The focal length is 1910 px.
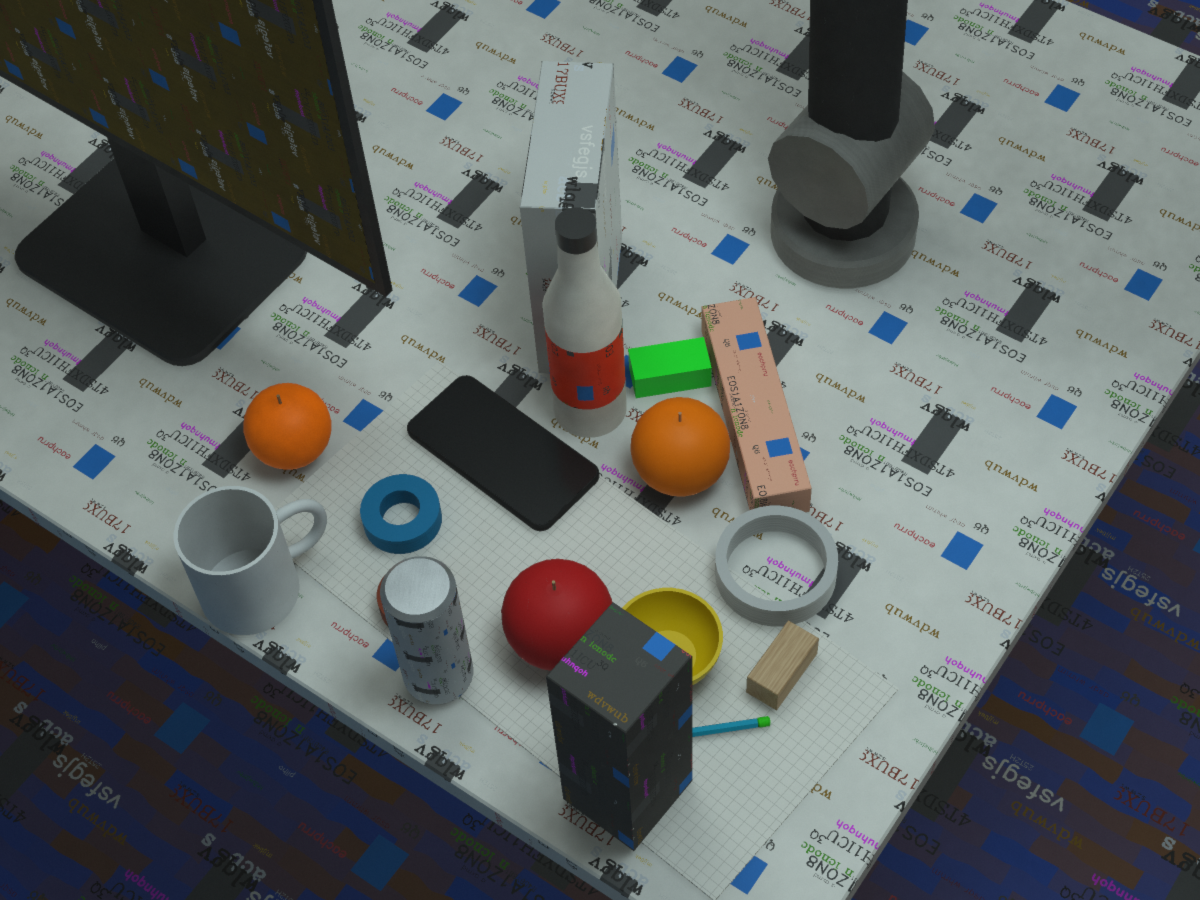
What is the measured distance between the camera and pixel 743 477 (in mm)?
1510

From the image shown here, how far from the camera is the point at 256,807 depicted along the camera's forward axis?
2288 millimetres

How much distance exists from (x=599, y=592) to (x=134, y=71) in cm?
52.6

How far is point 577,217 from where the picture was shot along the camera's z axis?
1382mm

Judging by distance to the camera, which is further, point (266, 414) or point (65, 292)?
point (65, 292)

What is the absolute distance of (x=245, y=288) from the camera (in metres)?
1.64

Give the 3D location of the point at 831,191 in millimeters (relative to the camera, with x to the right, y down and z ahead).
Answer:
(186, -208, 1541)

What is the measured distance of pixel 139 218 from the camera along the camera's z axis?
5.470ft

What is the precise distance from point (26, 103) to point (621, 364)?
0.68 m

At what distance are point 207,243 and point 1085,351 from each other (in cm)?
75.6

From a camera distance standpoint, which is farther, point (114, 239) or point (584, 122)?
point (114, 239)

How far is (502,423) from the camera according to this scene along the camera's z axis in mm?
1552

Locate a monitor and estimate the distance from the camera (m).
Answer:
(210, 128), 1.433 m

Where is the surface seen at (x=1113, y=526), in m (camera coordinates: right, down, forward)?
(0.659, 0.098, 2.455)

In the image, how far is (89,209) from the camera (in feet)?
5.58

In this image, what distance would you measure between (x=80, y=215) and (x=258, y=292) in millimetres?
192

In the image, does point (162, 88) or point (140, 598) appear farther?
point (140, 598)

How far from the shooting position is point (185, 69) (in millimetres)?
1389
